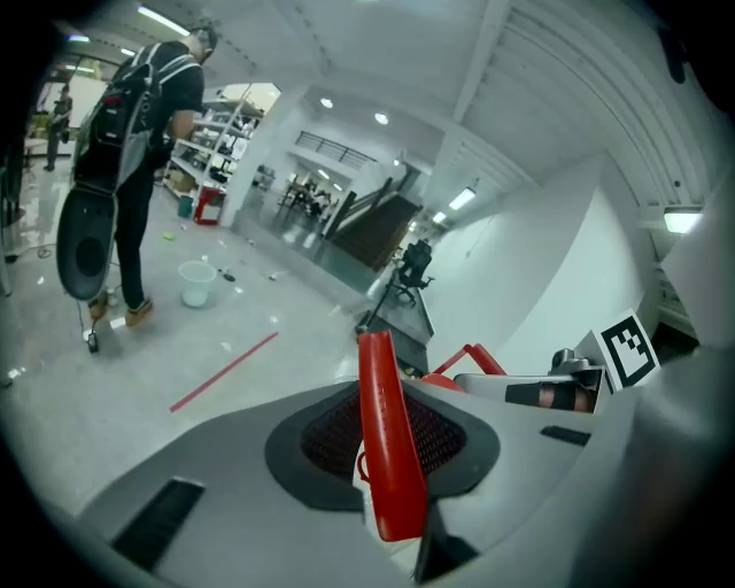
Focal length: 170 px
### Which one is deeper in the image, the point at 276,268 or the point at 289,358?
The point at 276,268 is the farther one.

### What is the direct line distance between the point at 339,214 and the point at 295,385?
About 3.76 m.

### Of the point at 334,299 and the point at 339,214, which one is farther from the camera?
The point at 339,214, I'd say.

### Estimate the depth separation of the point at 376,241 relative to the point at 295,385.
Approximately 3.60 m.

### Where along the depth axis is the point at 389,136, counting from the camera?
That's 6.14 m.

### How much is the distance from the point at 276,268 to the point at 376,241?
3.02 m or so.

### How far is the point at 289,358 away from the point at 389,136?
Somewhere around 9.14 m.

